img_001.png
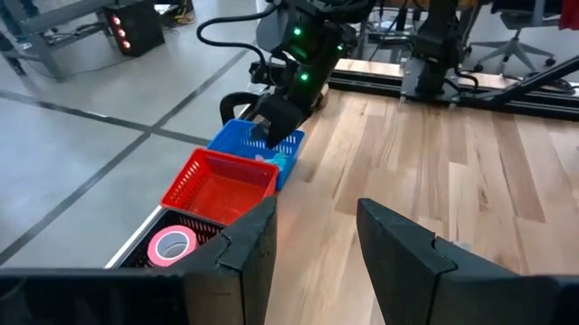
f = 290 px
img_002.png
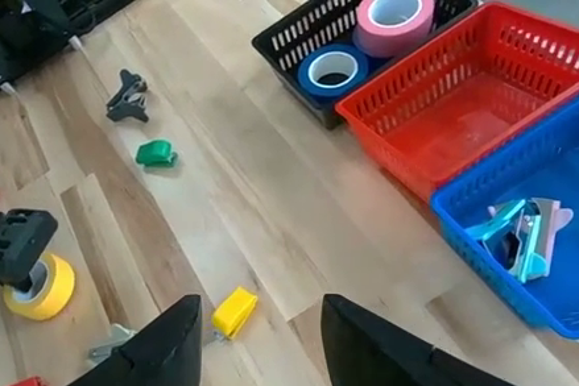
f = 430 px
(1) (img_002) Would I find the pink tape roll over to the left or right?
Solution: Right.
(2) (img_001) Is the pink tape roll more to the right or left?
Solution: Left.
